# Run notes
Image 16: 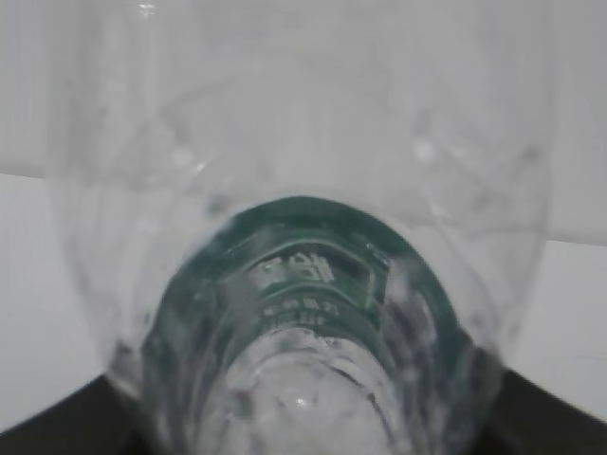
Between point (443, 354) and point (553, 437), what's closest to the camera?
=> point (553, 437)
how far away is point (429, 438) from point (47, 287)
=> about 344 mm
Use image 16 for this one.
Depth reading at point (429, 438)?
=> about 93 mm
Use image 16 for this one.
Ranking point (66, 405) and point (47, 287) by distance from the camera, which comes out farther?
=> point (47, 287)
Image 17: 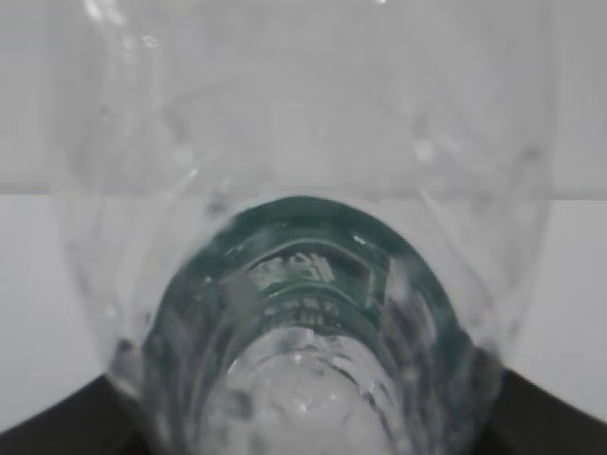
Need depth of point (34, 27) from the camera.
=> about 424 mm
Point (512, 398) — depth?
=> about 72 mm
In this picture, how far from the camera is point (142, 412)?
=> about 71 mm
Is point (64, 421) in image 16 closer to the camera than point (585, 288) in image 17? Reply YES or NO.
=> YES
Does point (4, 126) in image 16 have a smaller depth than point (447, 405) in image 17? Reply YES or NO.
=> NO
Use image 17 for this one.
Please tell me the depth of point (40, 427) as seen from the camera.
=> about 65 mm
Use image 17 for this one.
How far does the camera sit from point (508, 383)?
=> about 78 mm
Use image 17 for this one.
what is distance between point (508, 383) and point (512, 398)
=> about 6 mm
